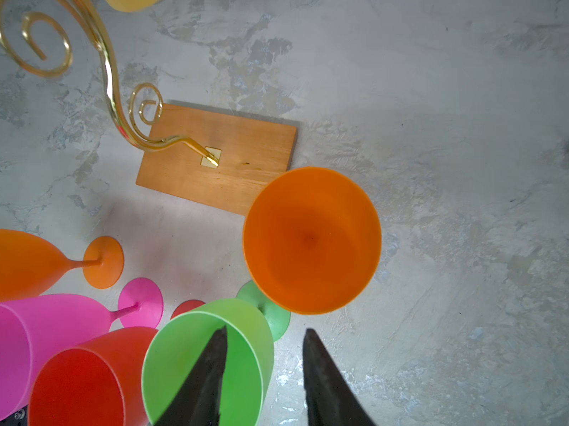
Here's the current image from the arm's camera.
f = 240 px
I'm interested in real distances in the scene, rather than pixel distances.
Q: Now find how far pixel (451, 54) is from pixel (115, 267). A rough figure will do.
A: Approx. 531 millimetres
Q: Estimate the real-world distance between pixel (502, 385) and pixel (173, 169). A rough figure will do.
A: Approx. 448 millimetres
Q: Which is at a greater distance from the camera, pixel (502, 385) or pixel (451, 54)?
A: Pixel (451, 54)
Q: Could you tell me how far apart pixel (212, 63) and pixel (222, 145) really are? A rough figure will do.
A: Approx. 140 millimetres
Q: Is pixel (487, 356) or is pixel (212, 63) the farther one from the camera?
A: Pixel (212, 63)
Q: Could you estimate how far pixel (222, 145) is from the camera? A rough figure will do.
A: Approx. 319 millimetres
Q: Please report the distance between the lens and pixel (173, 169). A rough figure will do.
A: Approx. 326 millimetres
